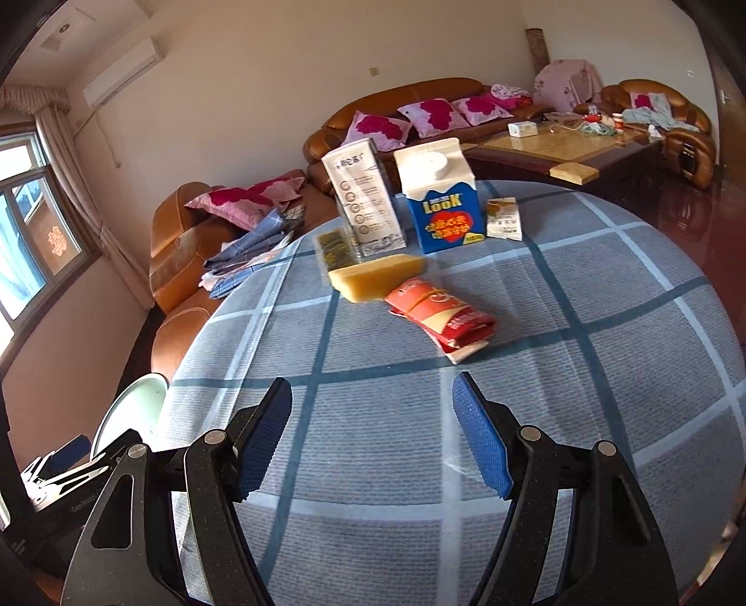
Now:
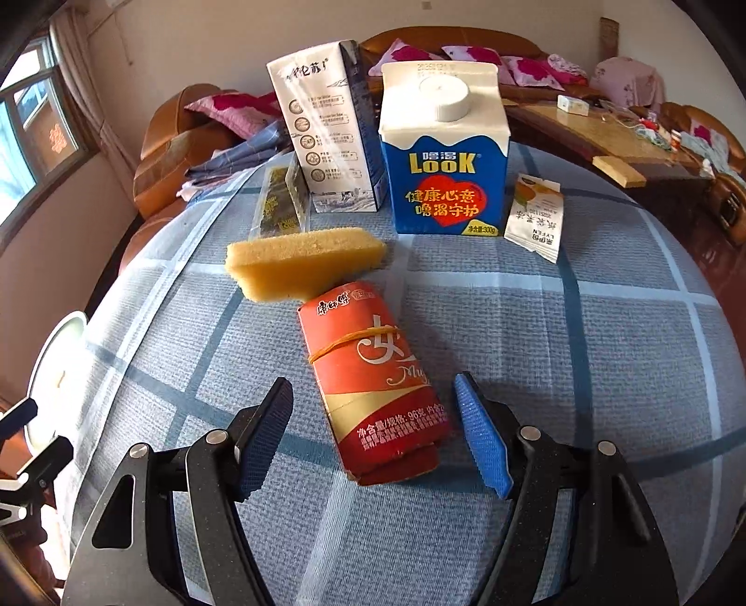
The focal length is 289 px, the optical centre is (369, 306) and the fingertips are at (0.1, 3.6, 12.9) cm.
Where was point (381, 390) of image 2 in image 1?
[451, 308]
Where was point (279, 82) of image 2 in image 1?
[332, 170]
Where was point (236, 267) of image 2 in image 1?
[344, 279]
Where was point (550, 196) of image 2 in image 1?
[509, 206]
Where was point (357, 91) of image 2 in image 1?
[383, 170]
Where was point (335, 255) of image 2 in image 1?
[398, 267]
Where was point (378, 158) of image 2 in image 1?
[402, 211]
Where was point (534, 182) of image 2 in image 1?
[497, 201]
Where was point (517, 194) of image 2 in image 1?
[488, 211]
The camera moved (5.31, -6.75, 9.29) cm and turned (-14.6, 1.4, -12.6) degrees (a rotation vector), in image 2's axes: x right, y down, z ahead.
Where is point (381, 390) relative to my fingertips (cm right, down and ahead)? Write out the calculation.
Same point in image 1: (451, 308)
Lens distortion: small
With the camera's turn undone = (451, 308) rotated by (14.6, -1.4, 12.6) degrees = (451, 251)
Disparity in y = 251 - 390 = -139 px
Pixels from centre = 251 - 306 = -55 px
Depth = (focal length × move down - pixels from centre × move ahead) / disparity = (289 × (-6.75) - (-55) × 9.29) / (-139) = (-1950.75 - (-510.95)) / (-139) = -1439.8 / (-139) = 10.4 cm
Right of the camera = (x - centre x) × depth / focal length = (381 - 369) × 10.4 / 289 = 0.4 cm
Down from the camera = (y - centre y) × depth / focal length = (390 - 306) × 10.4 / 289 = 3.0 cm
Offset = (right, down, depth) - fingertips = (0.4, 3.0, 10.4) - (0.1, 3.6, 12.9) = (0.3, -0.6, -2.5) cm
Between the fingers? maybe
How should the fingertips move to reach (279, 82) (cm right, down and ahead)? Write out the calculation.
Same point in image 1: (332, 170)
Lens distortion: too large to triangulate
Depth ≈ 13.9 cm
Right of the camera ≈ -5.9 cm
Down from the camera ≈ -14.5 cm
Offset = (right, down, depth) - fingertips = (-5.9, -14.5, 13.9) - (0.1, 3.6, 12.9) = (-6.0, -18.1, 1.0) cm
Between the fingers? no
